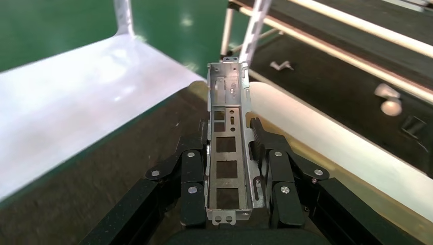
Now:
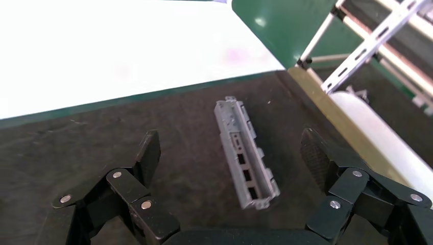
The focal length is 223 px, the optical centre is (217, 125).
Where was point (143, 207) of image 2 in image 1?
on the gripper
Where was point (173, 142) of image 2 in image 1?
[95, 200]
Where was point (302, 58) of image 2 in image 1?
[223, 52]
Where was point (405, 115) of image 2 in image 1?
[326, 68]
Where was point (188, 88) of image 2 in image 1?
[99, 143]
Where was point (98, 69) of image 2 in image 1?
[11, 153]
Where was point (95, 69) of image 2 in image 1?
[8, 154]
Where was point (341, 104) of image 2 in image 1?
[249, 95]
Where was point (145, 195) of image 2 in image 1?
on the gripper
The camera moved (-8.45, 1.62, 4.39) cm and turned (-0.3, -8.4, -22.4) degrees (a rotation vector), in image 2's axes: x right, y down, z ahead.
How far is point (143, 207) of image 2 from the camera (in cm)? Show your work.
Match in image 1: it moves with the camera, so can't triangulate
Depth by eye ≈ 8.4 cm
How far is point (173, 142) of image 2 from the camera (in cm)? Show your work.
Match in image 1: (95, 200)
Lens distortion: small
Without the rotation = (95, 200) rotated by (0.3, 8.4, 22.4) degrees = (117, 151)
Shift in x = 117 - 173 = -56 px
Pixels from centre = 117 - 217 = -100 px
Depth = (focal length × move right - pixels from centre × move ahead) / shift = (223 × (-8.45) - (-100) × 4.39) / (-56) = (-1884.35 - (-439)) / (-56) = -1445.35 / (-56) = 25.8 cm
